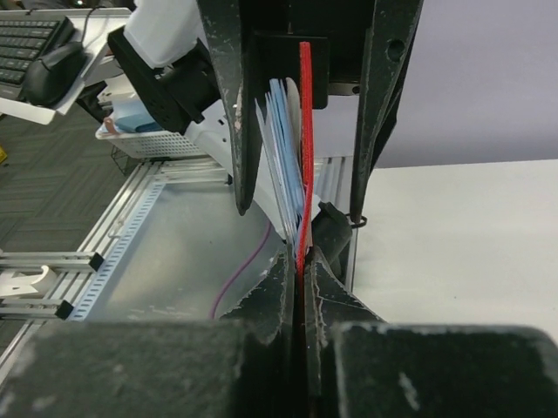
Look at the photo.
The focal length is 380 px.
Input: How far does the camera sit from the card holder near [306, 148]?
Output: I'd say 131 mm.
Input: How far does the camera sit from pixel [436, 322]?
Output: I'd say 508 mm.
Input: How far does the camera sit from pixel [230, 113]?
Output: I'd say 176 mm.
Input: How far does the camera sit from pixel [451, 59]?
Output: I'd say 612 mm.
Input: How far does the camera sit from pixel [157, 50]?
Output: I'd say 401 mm.
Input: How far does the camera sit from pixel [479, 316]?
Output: I'd say 497 mm.
